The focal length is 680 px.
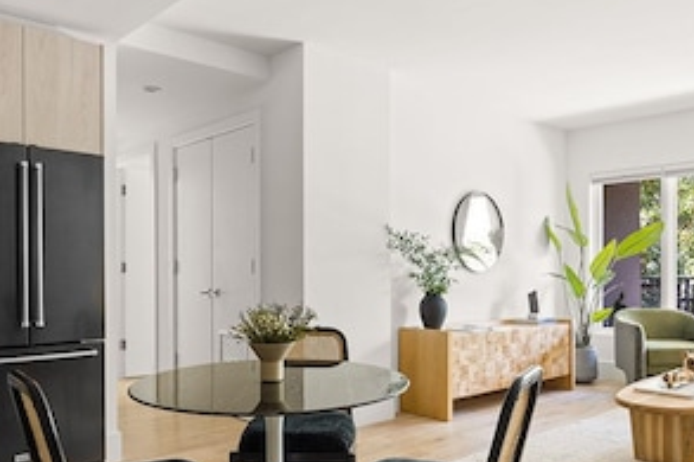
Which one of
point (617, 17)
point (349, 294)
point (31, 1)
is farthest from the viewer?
point (349, 294)

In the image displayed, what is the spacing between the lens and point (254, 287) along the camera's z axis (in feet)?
16.5

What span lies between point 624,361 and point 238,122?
11.7 ft

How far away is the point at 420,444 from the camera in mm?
4080

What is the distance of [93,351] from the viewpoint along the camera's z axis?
3.58 meters

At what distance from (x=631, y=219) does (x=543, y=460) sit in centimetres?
357

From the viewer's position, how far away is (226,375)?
231cm

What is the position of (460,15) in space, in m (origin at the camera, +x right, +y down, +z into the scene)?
(0.67, -1.24, 4.04)

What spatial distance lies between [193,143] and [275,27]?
6.05 feet

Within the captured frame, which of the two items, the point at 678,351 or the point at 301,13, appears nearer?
the point at 301,13

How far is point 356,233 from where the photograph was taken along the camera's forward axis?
476 centimetres

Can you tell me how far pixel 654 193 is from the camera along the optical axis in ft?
20.7

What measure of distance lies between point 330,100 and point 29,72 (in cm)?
188

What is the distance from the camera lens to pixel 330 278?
4603mm

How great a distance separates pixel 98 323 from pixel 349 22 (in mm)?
2230

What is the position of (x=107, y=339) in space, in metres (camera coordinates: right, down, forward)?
(-1.29, 0.60, 3.74)

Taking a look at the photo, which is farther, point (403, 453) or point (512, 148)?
point (512, 148)

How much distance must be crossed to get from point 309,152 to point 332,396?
2.79 m

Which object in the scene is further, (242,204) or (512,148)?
(512,148)

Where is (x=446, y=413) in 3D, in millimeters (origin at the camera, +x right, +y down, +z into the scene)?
(701, 1279, 4659)

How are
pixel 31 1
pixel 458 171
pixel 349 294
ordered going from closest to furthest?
pixel 31 1 < pixel 349 294 < pixel 458 171

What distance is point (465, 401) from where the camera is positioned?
537 cm

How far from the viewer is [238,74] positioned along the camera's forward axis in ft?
15.5
